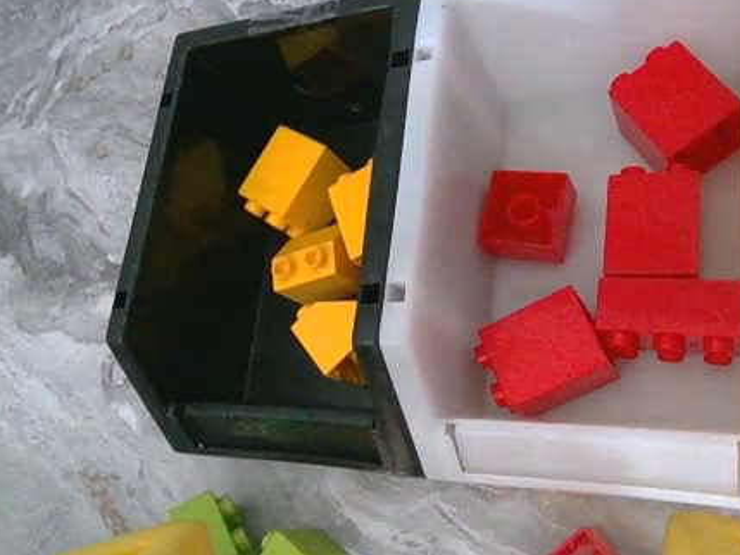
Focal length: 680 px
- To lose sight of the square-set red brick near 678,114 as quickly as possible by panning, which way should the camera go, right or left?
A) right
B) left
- B
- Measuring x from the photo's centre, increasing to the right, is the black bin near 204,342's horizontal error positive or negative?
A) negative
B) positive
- A
